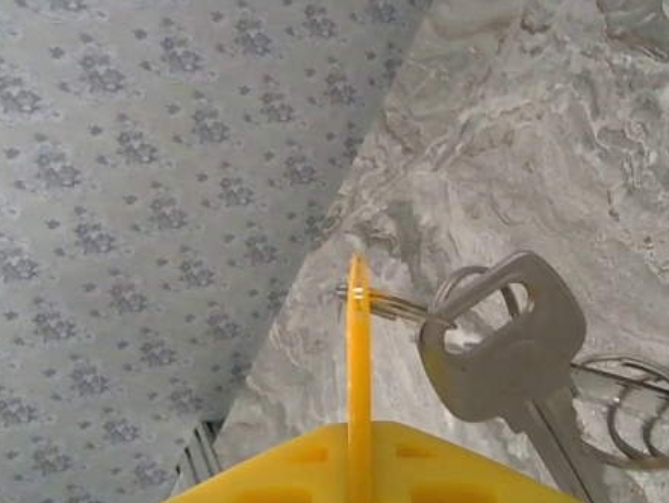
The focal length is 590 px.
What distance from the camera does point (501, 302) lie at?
460 millimetres

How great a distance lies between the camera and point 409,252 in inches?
22.52

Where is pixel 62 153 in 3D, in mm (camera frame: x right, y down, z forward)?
(-295, -107, 647)

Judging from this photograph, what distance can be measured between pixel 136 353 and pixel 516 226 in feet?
1.681

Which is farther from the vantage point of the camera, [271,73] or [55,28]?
[271,73]

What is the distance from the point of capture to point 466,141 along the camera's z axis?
21.94 inches

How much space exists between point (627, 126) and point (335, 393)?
0.361 meters

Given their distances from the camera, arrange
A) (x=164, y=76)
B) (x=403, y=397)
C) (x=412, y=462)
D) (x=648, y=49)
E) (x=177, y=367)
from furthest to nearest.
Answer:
(x=177, y=367), (x=164, y=76), (x=403, y=397), (x=648, y=49), (x=412, y=462)

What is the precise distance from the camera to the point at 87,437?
2.521 feet

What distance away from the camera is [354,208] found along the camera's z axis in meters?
0.681

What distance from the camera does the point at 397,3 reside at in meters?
0.747

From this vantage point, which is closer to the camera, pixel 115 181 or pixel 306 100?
pixel 115 181

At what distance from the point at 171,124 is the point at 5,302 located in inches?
10.71

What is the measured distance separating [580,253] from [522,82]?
18.6 centimetres

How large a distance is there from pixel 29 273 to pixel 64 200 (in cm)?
9.2

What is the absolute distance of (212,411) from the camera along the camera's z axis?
83.4 cm

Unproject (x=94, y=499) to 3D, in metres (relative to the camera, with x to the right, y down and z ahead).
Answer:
(-0.318, 0.328, 0.803)

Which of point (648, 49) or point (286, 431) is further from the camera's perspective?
point (286, 431)

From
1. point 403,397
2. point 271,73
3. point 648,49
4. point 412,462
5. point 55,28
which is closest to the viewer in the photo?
point 412,462

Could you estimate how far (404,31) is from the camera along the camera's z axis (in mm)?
764

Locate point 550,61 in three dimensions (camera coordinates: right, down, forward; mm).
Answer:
(187, -165, 500)

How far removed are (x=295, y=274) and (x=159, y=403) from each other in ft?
0.809

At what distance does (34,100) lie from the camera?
2.032 ft
